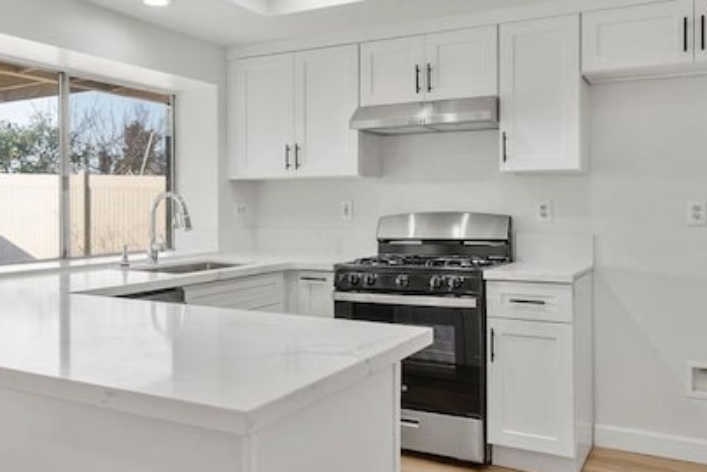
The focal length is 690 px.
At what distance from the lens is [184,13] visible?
3.45 meters

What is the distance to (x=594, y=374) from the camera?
3671 millimetres

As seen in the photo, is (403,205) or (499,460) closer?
(499,460)

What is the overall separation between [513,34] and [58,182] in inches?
97.2

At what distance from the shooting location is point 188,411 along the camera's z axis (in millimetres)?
991

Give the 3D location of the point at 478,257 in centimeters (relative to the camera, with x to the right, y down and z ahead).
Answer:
(67, 12, 384)

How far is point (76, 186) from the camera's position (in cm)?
360

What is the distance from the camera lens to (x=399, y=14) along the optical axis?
143 inches

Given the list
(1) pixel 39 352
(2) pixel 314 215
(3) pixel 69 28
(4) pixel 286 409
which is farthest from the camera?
(2) pixel 314 215

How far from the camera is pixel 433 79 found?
3709 millimetres

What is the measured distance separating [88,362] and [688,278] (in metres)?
3.10

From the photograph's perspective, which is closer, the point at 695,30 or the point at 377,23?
the point at 695,30

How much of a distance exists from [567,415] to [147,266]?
84.0 inches

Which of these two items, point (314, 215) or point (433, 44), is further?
point (314, 215)

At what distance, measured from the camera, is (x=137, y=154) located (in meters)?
4.08

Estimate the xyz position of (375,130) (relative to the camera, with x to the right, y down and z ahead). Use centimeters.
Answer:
(12, -60, 390)

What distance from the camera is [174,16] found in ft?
11.5

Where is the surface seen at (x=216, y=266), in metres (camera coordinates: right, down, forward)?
(-0.79, 0.17, 3.91)

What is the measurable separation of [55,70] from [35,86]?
0.15 m

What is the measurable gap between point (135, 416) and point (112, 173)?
299 cm

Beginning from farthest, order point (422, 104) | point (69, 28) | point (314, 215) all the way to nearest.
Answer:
point (314, 215)
point (422, 104)
point (69, 28)

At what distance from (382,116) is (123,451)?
9.26ft

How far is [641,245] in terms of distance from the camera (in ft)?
11.8
